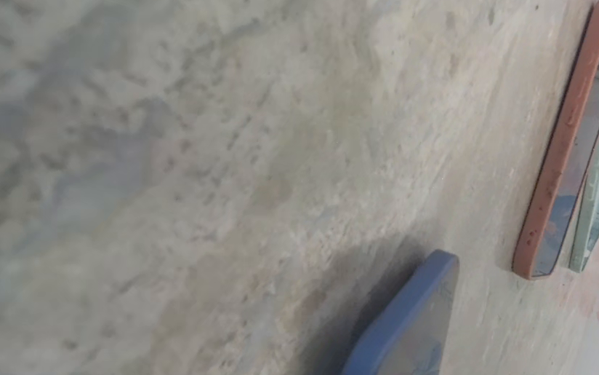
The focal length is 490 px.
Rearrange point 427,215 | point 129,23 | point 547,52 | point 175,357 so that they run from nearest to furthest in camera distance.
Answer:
point 129,23 → point 175,357 → point 427,215 → point 547,52

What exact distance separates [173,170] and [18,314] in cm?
2.6

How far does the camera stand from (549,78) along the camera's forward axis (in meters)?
0.22

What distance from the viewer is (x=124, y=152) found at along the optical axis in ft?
0.24

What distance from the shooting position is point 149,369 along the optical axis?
0.09 metres

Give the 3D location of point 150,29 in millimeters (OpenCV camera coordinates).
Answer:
(-20, -21, 71)

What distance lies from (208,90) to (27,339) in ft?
0.13

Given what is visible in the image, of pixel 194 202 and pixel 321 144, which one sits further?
pixel 321 144

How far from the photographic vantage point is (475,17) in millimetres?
143

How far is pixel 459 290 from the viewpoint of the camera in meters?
0.20

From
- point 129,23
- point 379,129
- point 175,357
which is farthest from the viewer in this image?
point 379,129

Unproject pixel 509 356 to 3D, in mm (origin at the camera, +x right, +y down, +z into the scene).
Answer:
(139, 104, 309)

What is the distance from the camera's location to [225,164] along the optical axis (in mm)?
87

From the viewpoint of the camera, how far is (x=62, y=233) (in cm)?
7.1

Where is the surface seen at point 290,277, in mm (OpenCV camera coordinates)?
(-1, 18, 110)

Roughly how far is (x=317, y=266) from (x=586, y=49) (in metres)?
0.21

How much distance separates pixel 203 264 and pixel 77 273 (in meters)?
0.02

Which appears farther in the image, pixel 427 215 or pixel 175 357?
pixel 427 215

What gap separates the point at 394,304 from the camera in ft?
0.43

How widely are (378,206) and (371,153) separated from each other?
0.02 metres

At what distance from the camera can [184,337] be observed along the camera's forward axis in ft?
0.30

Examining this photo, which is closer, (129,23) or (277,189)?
(129,23)
